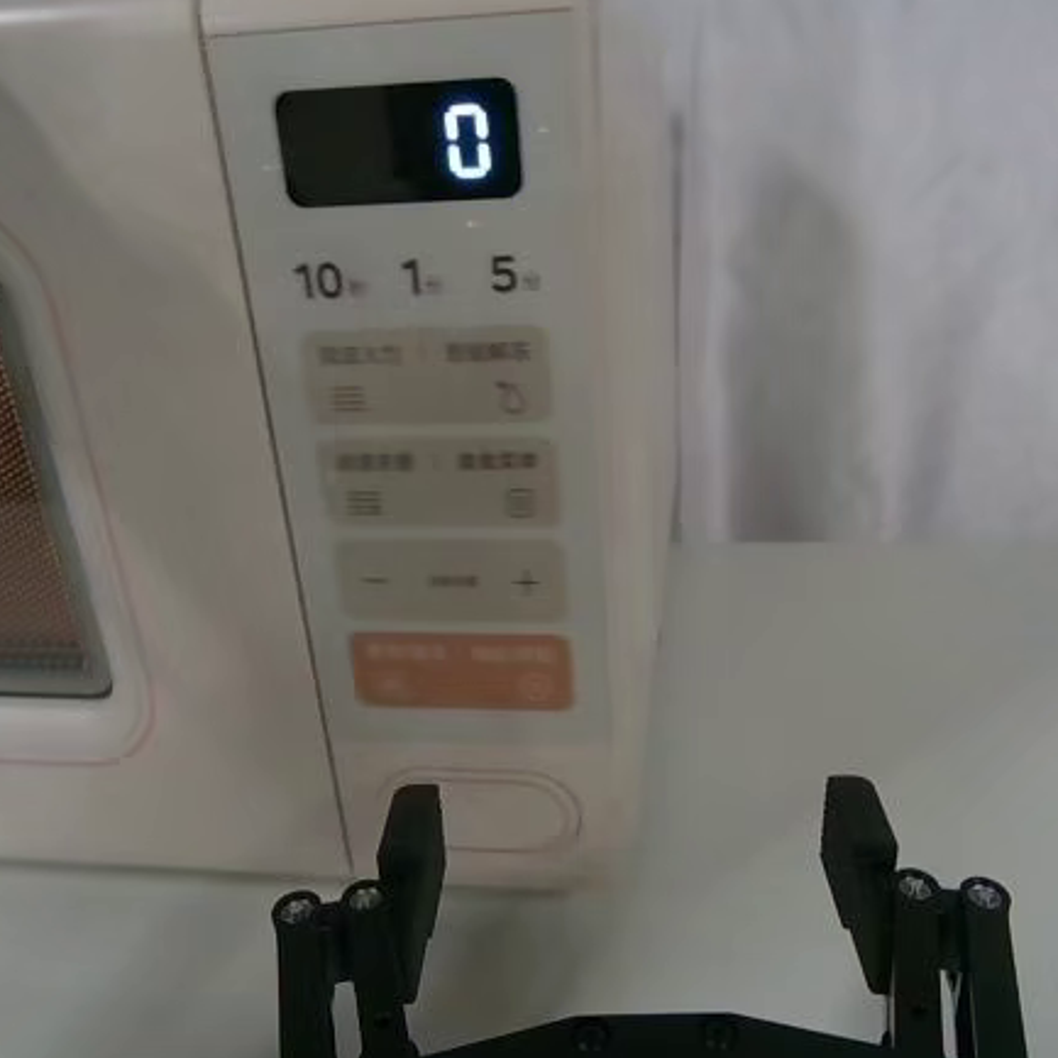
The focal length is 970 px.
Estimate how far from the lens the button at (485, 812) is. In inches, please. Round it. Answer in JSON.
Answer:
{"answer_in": 11}
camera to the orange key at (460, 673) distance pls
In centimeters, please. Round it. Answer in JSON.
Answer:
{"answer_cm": 25}
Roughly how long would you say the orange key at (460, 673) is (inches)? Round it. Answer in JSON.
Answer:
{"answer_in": 2}
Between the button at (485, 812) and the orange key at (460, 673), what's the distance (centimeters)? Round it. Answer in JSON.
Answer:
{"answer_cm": 5}
